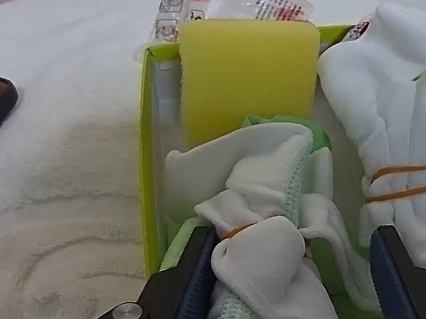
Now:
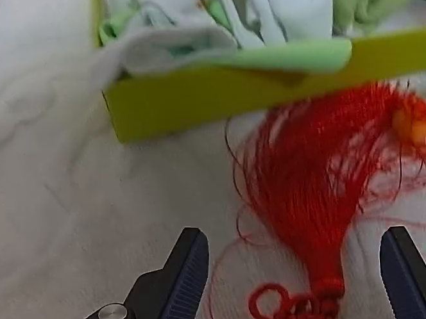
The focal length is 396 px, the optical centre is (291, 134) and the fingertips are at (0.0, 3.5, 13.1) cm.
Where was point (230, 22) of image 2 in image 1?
[342, 280]
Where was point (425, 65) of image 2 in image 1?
out of view
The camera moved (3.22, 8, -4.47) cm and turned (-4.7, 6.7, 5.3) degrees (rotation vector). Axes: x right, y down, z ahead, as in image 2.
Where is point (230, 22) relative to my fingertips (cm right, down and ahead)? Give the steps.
Match in image 1: (342, 280)
Lens distortion: small
With the camera's turn undone = (342, 280) rotated by (4.7, -6.7, -5.3) degrees = (306, 240)
Parallax in y = 240 − 22 = 218 px
Pixels from centre = 240 − 134 = 106 px
Depth = (focal length × move down − pixels from centre × move ahead) ÷ parallax = (396 × 8 − 106 × (-4.47)) ÷ 218 = (3168 − (-473.82)) ÷ 218 = 3641.82 ÷ 218 = 16.7 cm
Right of the camera ≈ -2.7 cm
Down from the camera ≈ -4.9 cm
From the fingertips = (right, down, depth) − fingertips = (-2.7, -4.9, 16.7) − (0.0, 3.5, 13.1) = (-2.7, -8.4, 3.6) cm
Between the fingers? no
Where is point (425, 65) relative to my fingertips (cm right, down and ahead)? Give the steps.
Match in image 1: out of view, so can't triangulate
Depth by eye ≈ 19.7 cm
Right of the camera ≈ 7.0 cm
Down from the camera ≈ -3.6 cm
From the fingertips = (right, down, depth) − fingertips = (7.0, -3.6, 19.7) − (0.0, 3.5, 13.1) = (7.0, -7.1, 6.6) cm
Between the fingers? no
